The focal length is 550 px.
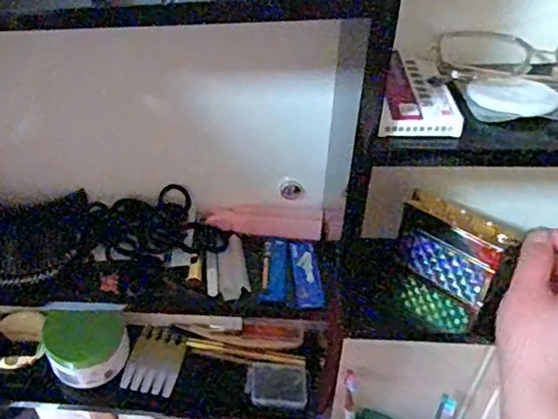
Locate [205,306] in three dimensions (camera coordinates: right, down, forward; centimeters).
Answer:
(-6.9, 8.4, 49.1)

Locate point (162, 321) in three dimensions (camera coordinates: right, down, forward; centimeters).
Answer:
(-15.5, 14.0, 70.3)

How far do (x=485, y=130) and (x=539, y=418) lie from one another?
6.94 inches

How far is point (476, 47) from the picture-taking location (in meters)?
0.428

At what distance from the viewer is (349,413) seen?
0.840 meters

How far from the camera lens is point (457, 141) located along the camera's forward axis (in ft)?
1.268

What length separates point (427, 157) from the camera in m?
0.391

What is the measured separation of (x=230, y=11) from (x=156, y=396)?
0.446 metres

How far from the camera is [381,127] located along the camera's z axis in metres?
0.379

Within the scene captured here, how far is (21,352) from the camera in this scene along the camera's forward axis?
0.643 m

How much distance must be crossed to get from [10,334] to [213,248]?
31.2 cm

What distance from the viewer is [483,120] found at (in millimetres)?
388

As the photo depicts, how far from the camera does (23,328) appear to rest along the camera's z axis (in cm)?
64.5

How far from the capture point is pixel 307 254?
1.718ft

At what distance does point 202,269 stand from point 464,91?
0.848ft

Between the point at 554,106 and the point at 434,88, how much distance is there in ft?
0.248

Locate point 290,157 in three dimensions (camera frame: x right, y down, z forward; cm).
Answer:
(0.5, -5.2, 53.2)
